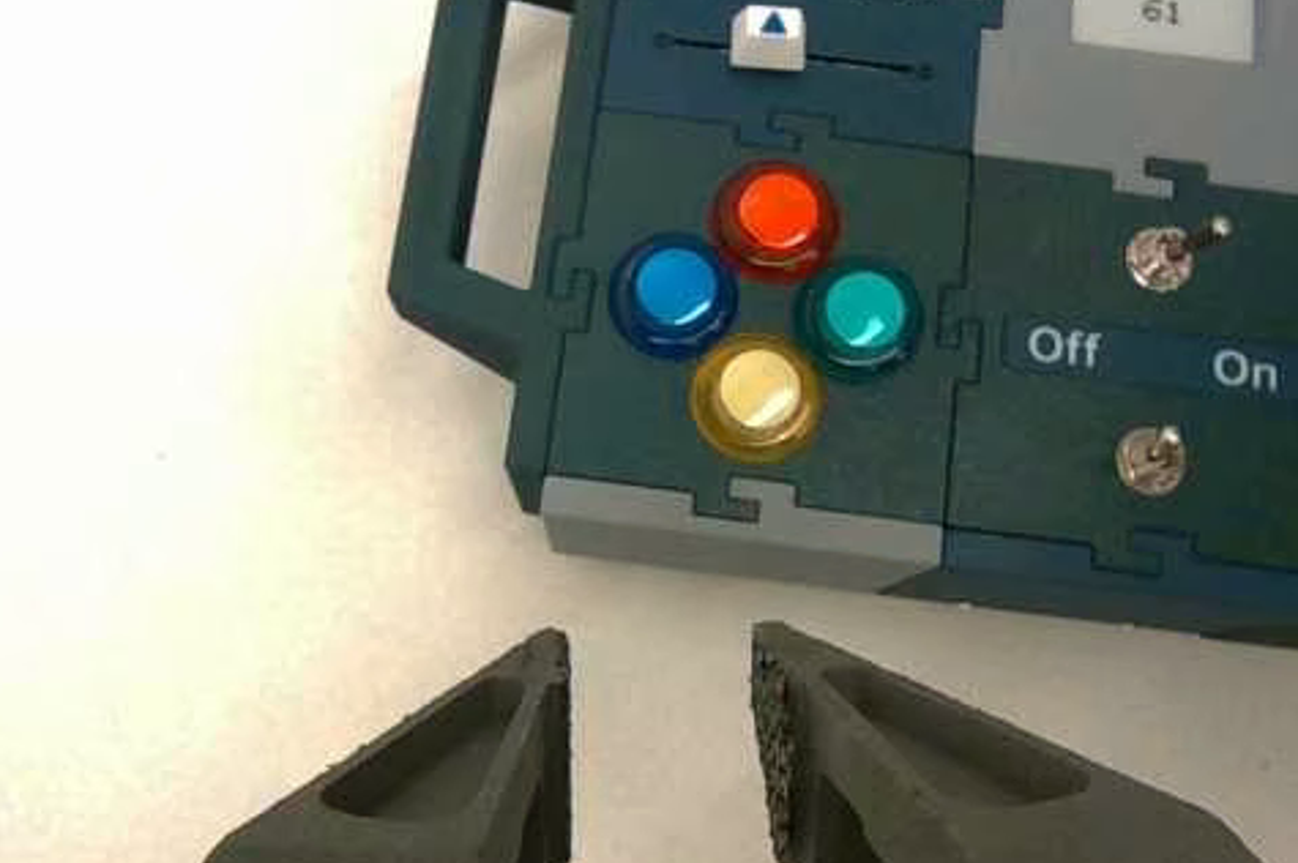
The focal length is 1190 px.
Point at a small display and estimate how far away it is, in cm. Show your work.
Pixel: (1168, 15)
Edge pixels: (1073, 2), (1255, 23)
Apparent size = √((1255 - 1073)² + (23 - 2)²) = 183 px
Real size ≈ 5.0 cm
Distance = focal length · real size / apparent size = 1190 · 5.0 / 183 = 32.5 cm
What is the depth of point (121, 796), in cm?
36.7
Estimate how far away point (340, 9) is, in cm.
41.1
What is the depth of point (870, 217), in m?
0.31
